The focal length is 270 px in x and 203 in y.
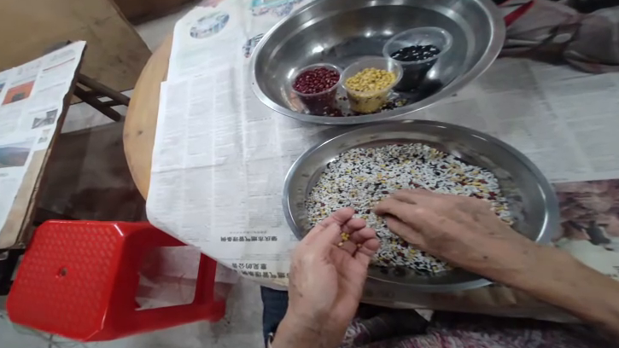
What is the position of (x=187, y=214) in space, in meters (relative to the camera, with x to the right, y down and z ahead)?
(-0.188, 0.085, 0.391)

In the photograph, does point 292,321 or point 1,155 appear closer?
point 292,321

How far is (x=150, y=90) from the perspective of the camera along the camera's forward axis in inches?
20.39

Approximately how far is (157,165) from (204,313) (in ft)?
1.995

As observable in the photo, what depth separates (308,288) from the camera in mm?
244

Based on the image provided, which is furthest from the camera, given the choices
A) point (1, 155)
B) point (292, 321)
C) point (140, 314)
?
point (1, 155)

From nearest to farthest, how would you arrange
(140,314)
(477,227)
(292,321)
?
(292,321), (477,227), (140,314)

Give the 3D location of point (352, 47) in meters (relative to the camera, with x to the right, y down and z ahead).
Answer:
(0.055, -0.253, 0.467)

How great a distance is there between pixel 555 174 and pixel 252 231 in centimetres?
34.3

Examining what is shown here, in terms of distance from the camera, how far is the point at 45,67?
0.735m

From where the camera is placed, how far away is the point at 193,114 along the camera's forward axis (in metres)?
0.472

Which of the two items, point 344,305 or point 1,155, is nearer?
point 344,305

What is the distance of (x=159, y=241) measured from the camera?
0.531 m

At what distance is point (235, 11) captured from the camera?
21.94 inches

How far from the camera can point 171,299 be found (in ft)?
2.751

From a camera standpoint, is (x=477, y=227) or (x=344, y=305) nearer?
(x=344, y=305)

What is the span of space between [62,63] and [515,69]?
3.707ft

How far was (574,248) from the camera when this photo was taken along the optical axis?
36.3cm

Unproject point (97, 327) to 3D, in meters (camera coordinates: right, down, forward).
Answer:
(-0.388, 0.387, 0.404)

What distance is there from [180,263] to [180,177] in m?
0.687

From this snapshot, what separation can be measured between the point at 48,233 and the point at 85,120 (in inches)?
46.59

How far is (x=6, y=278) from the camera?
0.578 m

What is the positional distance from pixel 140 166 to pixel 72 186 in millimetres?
1077
